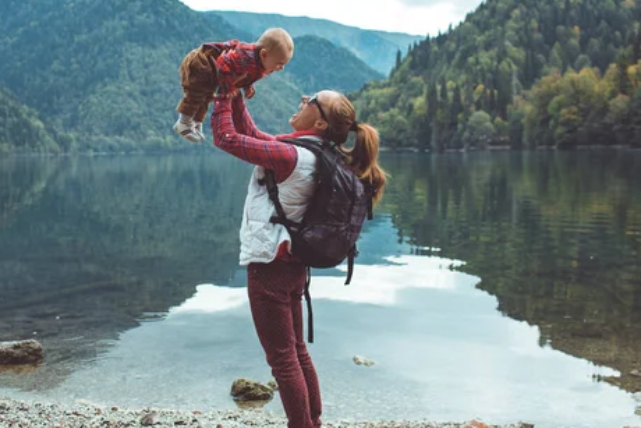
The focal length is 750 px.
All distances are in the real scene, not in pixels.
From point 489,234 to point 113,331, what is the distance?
19367mm

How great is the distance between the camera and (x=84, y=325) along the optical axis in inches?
668

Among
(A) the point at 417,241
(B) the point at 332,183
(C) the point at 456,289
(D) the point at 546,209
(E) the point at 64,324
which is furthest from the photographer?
(D) the point at 546,209

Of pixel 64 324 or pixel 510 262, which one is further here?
pixel 510 262

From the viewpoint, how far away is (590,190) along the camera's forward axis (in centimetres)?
5144

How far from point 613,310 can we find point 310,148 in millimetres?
13779

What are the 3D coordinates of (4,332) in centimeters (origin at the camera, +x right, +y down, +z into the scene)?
(-697, 262, 1627)

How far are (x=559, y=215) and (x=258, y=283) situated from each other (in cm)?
3368

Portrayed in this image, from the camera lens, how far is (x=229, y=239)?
111 feet

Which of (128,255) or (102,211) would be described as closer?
(128,255)

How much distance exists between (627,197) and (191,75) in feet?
144

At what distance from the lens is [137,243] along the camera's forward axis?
3249 centimetres

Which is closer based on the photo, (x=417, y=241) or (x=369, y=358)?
(x=369, y=358)

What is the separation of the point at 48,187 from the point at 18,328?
6212 centimetres

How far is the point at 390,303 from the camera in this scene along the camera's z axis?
63.4 feet

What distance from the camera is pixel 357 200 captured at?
6235 mm

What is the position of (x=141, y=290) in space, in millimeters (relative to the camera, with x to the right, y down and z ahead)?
(-5221, 2234, 21626)

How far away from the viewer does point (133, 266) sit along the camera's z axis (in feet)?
85.5

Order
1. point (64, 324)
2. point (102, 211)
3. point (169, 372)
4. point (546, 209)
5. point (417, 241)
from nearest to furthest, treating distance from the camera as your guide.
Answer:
1. point (169, 372)
2. point (64, 324)
3. point (417, 241)
4. point (546, 209)
5. point (102, 211)

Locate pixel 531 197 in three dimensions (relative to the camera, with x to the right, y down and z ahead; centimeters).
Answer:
(1341, -106, 4812)

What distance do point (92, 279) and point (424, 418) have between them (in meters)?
15.4

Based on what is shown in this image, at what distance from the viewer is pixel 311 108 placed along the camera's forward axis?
6.29 m

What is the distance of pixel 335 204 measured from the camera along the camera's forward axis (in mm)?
6103
